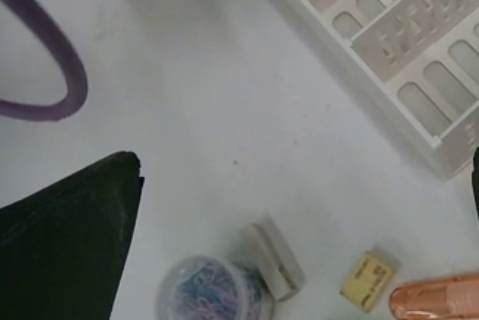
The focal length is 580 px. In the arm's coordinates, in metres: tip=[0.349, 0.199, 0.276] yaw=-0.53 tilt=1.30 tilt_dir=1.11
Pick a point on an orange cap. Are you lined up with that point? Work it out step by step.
Orange cap: at (463, 295)
Spot straight below the gripper: (414, 270)
Error right in the image ≈ 0.029 m
Error up in the image ≈ -0.018 m
Image right, in the arm's axes = (cos(yaw), sin(yaw)) = (cos(-0.53), sin(-0.53)) = (0.863, -0.506)
Image up, in the arm's axes = (-sin(yaw), cos(yaw)) = (0.506, 0.863)
Move = error right × image right + error up × image up = 0.029 × (0.863, -0.506) + (-0.018) × (0.506, 0.863) = (0.016, -0.030) m
New position = tip + move = (0.349, 0.199) + (0.016, -0.030) = (0.365, 0.169) m
Length of the move = √(0.016² + (-0.030)²) = 0.034 m
Lined up (within 0.02 m)? 0.034 ≥ 0.02, so no
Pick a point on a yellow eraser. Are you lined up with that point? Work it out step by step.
Yellow eraser: at (373, 273)
Spot straight below the gripper: (414, 270)
Error right in the image ≈ -0.025 m
Error up in the image ≈ -0.002 m
Image right, in the arm's axes = (cos(yaw), sin(yaw)) = (cos(-0.53), sin(-0.53)) = (0.863, -0.506)
Image up, in the arm's axes = (-sin(yaw), cos(yaw)) = (0.506, 0.863)
Move = error right × image right + error up × image up = -0.025 × (0.863, -0.506) + (-0.002) × (0.506, 0.863) = (-0.023, 0.011) m
New position = tip + move = (0.349, 0.199) + (-0.023, 0.011) = (0.326, 0.210) m
Length of the move = √((-0.023)² + 0.011²) = 0.025 m
Lined up (within 0.02 m)? 0.025 ≥ 0.02, so no
